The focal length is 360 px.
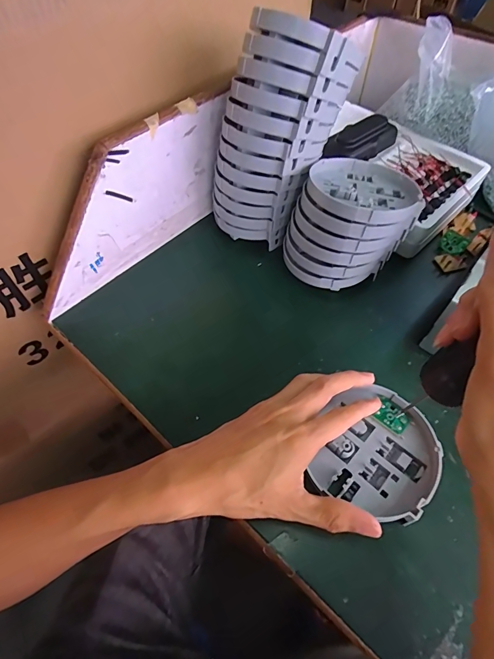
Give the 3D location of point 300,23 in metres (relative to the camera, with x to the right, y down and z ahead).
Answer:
(0.043, -0.246, 0.293)

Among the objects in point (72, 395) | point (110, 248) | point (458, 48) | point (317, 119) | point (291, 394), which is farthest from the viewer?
point (72, 395)

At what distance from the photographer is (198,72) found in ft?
1.342

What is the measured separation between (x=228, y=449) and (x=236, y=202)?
0.262 metres

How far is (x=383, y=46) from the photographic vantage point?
0.543 meters

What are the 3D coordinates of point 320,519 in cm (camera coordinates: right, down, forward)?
(5.0, 13.0, 24.9)

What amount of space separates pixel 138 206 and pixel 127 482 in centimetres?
26.7

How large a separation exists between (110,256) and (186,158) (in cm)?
13.4

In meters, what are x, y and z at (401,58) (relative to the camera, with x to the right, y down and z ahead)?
(0.238, -0.418, 0.560)

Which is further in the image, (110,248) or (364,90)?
(364,90)

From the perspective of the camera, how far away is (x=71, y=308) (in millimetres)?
386

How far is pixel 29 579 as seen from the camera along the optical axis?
270 millimetres

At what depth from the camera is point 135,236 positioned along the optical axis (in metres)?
0.399

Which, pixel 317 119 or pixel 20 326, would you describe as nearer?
pixel 317 119

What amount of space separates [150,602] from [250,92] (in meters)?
0.548

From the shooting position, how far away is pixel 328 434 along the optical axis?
271 millimetres

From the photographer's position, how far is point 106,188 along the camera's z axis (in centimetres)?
33.5

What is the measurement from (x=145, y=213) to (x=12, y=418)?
1.086 ft

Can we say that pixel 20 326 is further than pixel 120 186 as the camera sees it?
Yes

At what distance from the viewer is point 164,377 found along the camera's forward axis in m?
0.487

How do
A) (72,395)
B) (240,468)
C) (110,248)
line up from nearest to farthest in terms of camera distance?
(240,468), (110,248), (72,395)

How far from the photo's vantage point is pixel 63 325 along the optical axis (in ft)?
1.286

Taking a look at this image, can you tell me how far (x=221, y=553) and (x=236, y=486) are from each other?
2.891 feet
